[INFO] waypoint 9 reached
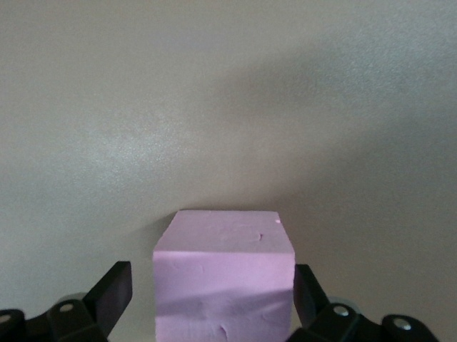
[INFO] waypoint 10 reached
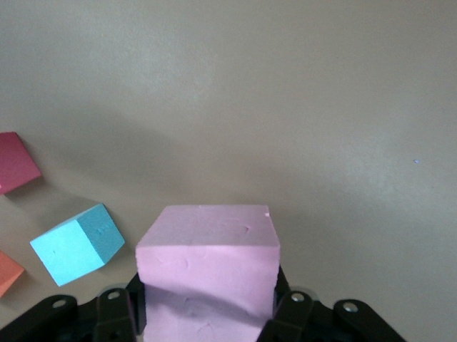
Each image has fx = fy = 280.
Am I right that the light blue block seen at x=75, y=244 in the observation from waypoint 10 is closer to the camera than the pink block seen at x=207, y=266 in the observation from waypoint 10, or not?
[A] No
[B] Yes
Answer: A
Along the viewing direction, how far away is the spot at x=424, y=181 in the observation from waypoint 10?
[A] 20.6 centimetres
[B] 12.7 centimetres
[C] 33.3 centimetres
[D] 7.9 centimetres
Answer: C
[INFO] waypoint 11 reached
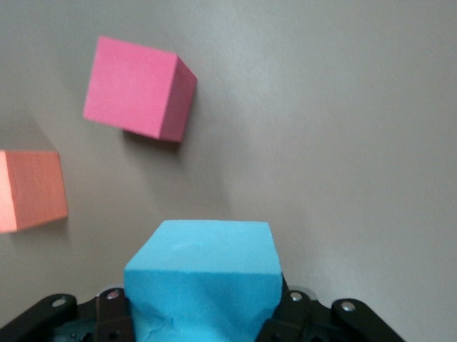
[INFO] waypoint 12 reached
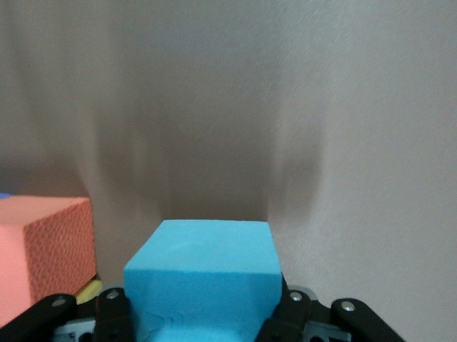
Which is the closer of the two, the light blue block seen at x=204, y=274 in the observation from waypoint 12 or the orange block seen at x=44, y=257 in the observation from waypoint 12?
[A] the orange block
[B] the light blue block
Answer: B
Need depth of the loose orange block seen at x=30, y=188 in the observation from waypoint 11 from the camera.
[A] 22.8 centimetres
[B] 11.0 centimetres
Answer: A
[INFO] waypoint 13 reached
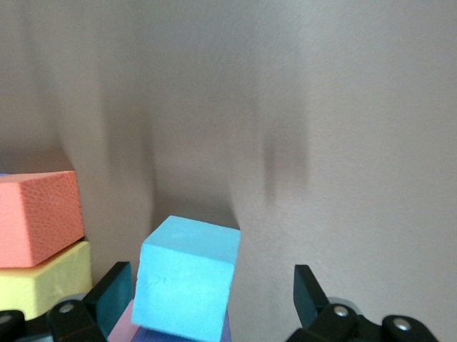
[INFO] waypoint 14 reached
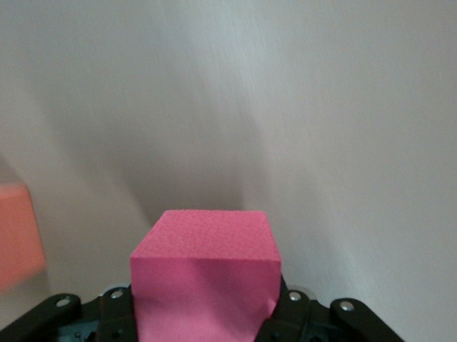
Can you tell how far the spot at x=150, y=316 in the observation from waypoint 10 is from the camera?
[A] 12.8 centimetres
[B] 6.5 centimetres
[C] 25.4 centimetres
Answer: A
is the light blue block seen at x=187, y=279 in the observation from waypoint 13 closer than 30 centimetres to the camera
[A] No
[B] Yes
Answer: B
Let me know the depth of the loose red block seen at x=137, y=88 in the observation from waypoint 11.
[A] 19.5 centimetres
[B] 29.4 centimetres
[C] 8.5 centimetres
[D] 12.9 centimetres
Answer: A
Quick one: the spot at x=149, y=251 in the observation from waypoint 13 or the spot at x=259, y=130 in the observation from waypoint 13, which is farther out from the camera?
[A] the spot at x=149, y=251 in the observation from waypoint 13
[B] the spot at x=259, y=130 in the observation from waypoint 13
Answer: B
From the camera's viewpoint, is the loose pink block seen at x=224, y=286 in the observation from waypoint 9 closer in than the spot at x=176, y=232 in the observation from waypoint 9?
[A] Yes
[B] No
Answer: A
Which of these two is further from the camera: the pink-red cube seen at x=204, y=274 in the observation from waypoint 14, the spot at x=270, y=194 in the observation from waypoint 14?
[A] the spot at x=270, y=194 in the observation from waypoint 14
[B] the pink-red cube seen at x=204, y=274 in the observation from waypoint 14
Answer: A
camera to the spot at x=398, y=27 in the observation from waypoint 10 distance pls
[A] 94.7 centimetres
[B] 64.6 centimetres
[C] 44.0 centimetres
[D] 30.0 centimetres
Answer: D
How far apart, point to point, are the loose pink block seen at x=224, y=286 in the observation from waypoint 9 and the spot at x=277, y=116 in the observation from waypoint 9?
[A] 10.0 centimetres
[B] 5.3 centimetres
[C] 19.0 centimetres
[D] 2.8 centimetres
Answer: A
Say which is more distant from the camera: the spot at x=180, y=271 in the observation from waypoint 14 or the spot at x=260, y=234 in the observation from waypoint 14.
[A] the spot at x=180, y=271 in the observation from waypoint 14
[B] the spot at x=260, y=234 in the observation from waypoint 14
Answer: B
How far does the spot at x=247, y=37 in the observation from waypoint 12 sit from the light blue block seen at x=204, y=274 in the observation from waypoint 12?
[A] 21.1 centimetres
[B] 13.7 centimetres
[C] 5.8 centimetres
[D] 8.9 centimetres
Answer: B
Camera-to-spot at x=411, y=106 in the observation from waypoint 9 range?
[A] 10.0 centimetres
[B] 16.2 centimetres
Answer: B
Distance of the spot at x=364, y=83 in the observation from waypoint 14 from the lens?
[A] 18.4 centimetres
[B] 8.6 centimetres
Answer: A
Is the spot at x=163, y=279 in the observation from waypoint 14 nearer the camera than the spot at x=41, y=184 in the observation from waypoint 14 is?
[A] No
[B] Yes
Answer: B
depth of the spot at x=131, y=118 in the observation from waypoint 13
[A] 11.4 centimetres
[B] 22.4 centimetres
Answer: B
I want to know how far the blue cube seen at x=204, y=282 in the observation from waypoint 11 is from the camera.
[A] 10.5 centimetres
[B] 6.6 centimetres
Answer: A
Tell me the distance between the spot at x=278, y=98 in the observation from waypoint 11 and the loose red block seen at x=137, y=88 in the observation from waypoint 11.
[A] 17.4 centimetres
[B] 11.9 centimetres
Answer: B
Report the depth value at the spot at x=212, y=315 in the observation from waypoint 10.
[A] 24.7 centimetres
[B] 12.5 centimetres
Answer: B
